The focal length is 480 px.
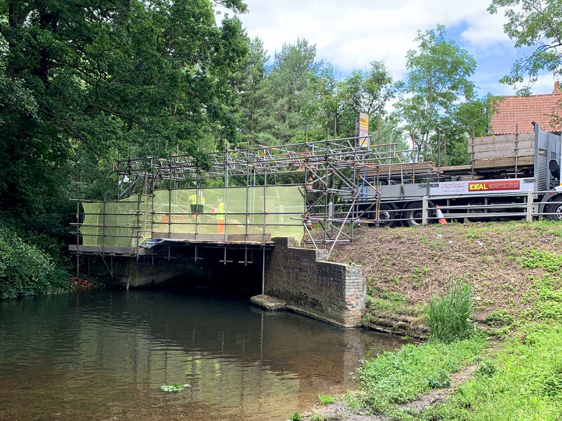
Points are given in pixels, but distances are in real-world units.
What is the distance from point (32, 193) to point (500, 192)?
677 inches

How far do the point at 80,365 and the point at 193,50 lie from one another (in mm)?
13181

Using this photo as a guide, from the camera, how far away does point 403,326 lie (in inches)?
418

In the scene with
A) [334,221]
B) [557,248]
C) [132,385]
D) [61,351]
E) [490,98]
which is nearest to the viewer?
[132,385]

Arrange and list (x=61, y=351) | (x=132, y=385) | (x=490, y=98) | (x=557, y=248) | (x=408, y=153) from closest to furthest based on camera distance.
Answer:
(x=132, y=385), (x=61, y=351), (x=557, y=248), (x=490, y=98), (x=408, y=153)

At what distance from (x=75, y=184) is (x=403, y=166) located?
15.5 m

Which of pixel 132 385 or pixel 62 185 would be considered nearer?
pixel 132 385

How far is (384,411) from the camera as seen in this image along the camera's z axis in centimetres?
583

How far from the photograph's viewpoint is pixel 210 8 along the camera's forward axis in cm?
1853

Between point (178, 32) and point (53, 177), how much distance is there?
25.6ft

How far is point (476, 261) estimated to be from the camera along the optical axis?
38.6ft

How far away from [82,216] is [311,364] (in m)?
15.3

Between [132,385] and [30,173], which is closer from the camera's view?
[132,385]

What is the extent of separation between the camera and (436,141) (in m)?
27.1

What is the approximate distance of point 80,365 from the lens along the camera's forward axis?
845 centimetres

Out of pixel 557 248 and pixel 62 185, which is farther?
pixel 62 185

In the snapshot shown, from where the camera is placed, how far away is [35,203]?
18922mm

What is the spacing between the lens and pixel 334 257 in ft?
47.5

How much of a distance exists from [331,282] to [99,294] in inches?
377

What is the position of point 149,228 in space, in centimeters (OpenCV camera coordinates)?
(-527, 74, 1900)

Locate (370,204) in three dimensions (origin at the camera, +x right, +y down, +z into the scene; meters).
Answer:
(3.44, -0.24, 18.31)

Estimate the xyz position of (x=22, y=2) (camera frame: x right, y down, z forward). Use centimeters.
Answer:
(-865, -697, 1589)

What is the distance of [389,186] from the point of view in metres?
17.9
